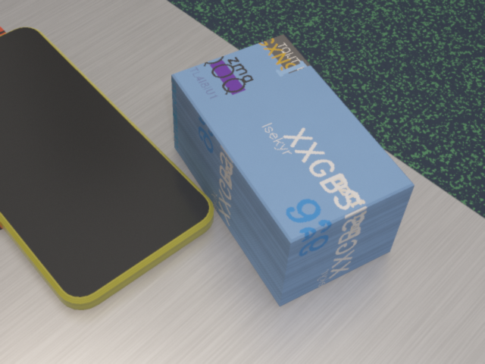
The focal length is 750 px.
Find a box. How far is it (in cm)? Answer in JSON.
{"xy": [287, 167], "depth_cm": 27.4}
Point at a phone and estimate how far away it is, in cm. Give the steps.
Pixel: (84, 179)
Endpoints: (5, 231), (123, 113)
Size in the image = √((123 - 5)² + (231 - 113)²) = 167 px
True size ≈ 7.5 cm
Depth = focal length · true size / size in the image = 750 · 7.5 / 167 = 33.7 cm
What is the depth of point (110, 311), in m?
0.287
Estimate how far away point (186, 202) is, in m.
0.309
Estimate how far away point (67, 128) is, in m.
0.331
